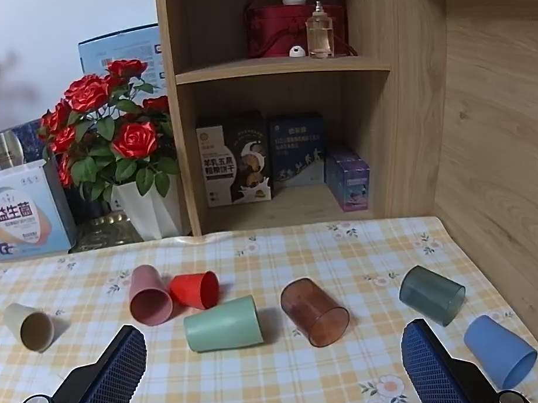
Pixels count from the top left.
- If the arm must stay on the far side of the green cup seen at [229, 326] from the brown translucent cup seen at [310, 307], which side of the green cup seen at [229, 326] should it be on, right or left?
= left
- Going straight to the green cup seen at [229, 326] from the brown translucent cup seen at [310, 307], does the wrist move toward the image's right or left side?
= left
